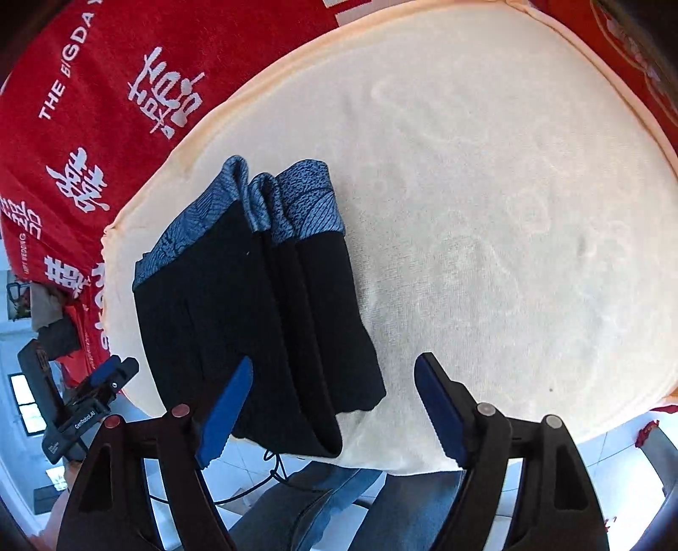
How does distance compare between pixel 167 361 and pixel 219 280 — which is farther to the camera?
pixel 167 361

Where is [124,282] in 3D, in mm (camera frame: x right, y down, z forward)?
(-480, -11, 460)

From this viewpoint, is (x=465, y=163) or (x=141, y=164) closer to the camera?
(x=465, y=163)

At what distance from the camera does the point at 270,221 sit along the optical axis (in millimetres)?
154

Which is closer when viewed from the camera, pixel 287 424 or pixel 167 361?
pixel 287 424

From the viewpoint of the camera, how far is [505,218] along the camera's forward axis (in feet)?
0.466

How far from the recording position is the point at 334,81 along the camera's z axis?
21.4 centimetres

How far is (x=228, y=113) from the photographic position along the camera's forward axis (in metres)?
0.289

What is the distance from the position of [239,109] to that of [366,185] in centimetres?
24.6

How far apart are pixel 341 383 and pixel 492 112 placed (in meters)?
0.229

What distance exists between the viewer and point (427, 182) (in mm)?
169

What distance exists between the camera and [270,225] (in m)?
0.153

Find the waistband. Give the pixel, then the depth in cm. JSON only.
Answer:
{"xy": [292, 207], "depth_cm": 16.0}

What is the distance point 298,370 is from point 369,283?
8.2 centimetres

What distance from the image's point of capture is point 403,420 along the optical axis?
0.184m

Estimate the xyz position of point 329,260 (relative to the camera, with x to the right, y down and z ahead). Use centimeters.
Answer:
(-0.2, -1.6, 15.4)

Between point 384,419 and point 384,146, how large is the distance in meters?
0.222

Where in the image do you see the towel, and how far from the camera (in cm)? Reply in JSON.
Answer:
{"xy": [423, 457], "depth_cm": 18.7}

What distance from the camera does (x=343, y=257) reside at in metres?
0.159
